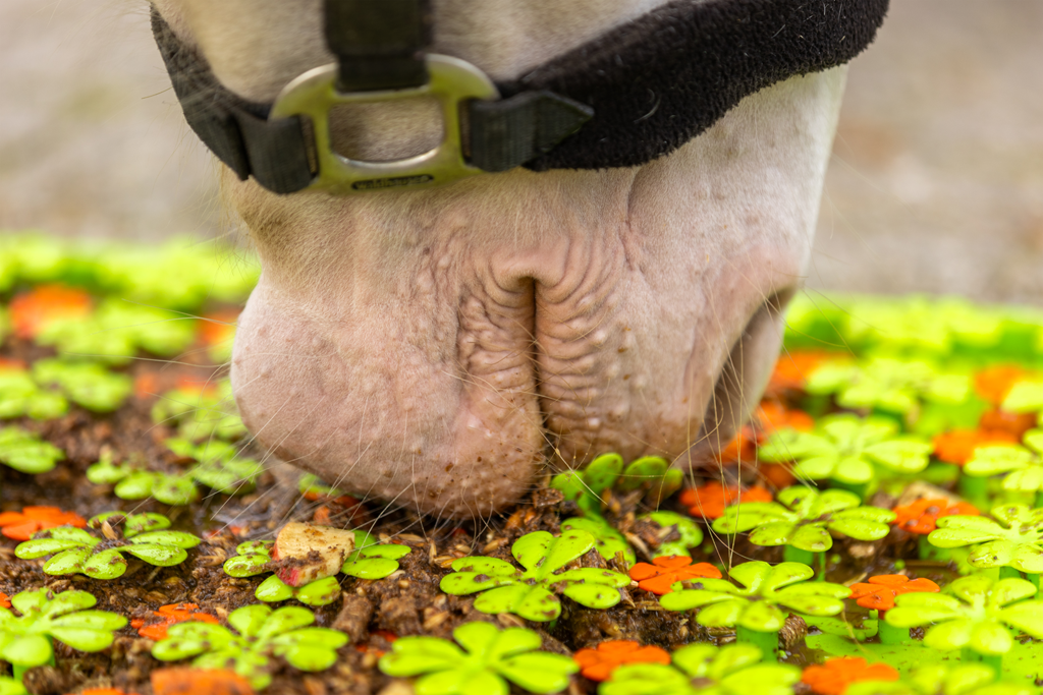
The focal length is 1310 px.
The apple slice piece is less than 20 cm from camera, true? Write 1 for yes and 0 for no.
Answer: 0
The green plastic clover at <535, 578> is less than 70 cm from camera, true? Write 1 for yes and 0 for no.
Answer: 1
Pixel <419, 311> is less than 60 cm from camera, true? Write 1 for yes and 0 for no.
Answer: 1
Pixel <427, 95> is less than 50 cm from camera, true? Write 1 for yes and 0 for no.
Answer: 1
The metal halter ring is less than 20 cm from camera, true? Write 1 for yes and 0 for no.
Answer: 0
